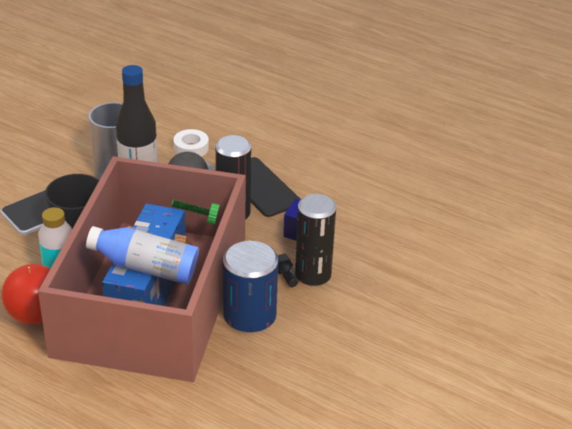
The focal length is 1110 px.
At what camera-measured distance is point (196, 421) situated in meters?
1.393

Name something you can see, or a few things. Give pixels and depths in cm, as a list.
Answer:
- bolt [287,270]: 159.1 cm

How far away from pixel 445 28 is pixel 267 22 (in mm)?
354

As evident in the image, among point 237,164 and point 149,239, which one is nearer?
point 149,239

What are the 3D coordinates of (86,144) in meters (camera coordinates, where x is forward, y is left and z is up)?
(1.854, 0.335, 0.117)

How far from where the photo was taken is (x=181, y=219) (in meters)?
1.560

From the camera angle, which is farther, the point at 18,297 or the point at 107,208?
the point at 107,208

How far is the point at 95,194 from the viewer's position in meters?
1.554

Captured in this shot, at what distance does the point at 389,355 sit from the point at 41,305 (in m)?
0.464

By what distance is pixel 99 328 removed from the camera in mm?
1416

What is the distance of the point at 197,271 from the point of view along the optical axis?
1610 mm

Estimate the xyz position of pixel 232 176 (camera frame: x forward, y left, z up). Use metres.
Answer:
(1.596, 0.078, 0.054)

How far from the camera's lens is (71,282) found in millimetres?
1490

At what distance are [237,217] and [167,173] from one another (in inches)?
4.90

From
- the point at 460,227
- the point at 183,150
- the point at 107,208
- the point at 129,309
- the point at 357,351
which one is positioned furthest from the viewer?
the point at 183,150

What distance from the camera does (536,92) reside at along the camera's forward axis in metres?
2.023

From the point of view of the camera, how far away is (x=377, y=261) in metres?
1.643

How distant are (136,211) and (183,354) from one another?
0.329 meters
